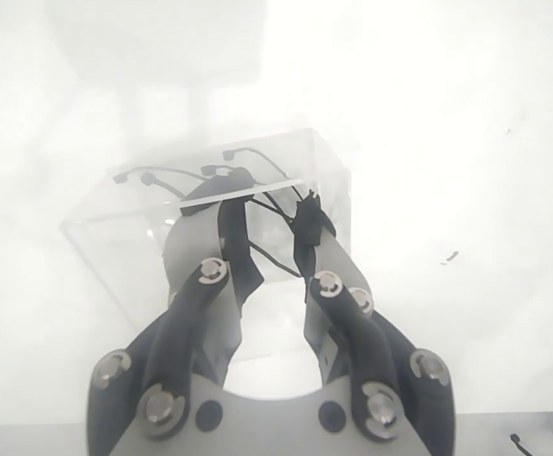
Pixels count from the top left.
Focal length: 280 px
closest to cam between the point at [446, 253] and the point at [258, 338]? The point at [446, 253].
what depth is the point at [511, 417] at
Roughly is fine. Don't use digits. Two hundred nine centimetres.
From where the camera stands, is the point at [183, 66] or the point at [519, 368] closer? The point at [183, 66].
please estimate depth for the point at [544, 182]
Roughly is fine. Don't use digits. Fifteen centimetres.
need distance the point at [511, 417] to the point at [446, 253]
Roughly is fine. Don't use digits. Two hundred seventy-eight centimetres.
